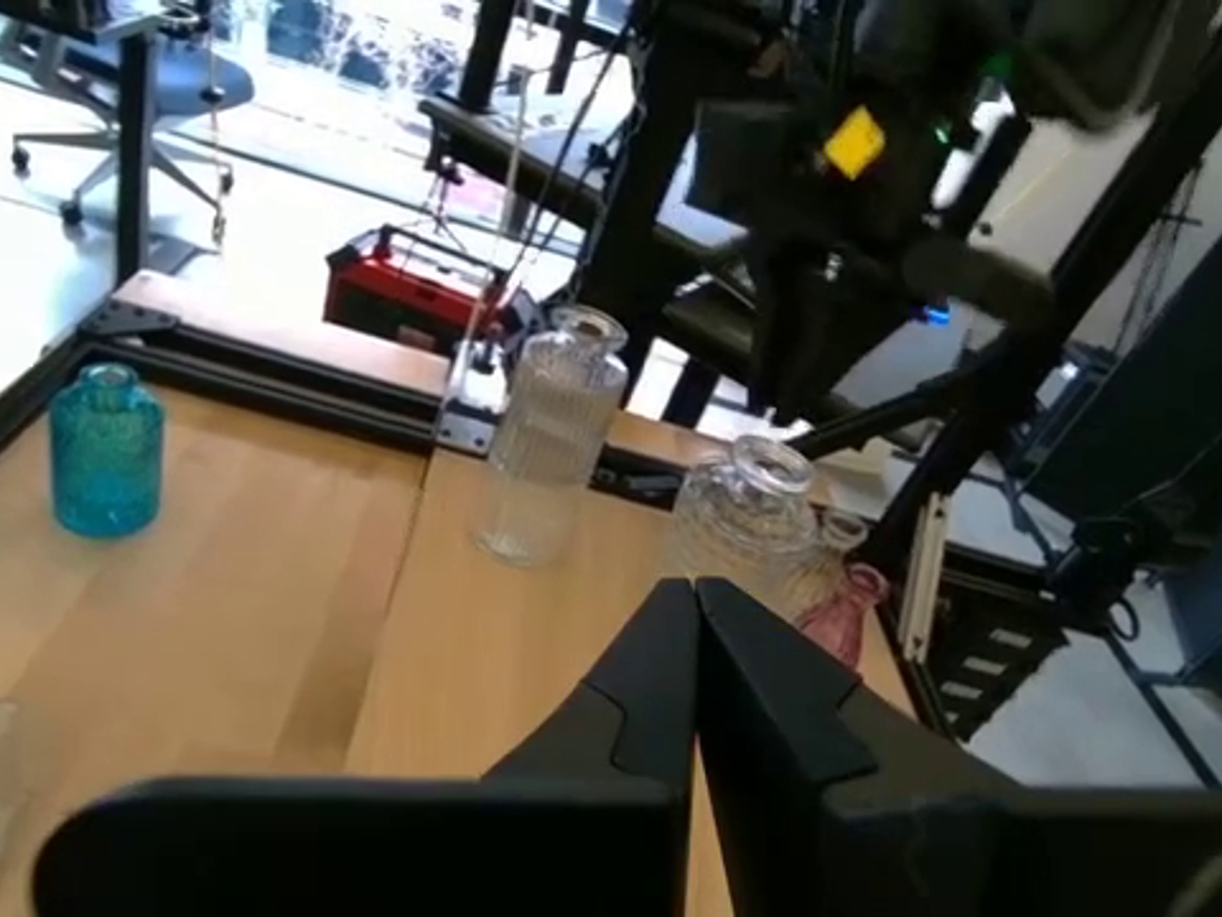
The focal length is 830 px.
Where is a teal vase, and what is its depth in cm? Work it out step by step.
Pixel: (110, 452)
Opposite edges: (106, 362), (106, 538)
Span in the image = 538 - 362 = 176 px
Physical span ~ 11.5 cm
Depth = focal length * physical span / span in the image = 830 * 11.5 / 176 = 54.2 cm
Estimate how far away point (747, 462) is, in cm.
43.4
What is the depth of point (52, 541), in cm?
51.8
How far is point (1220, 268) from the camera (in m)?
2.517
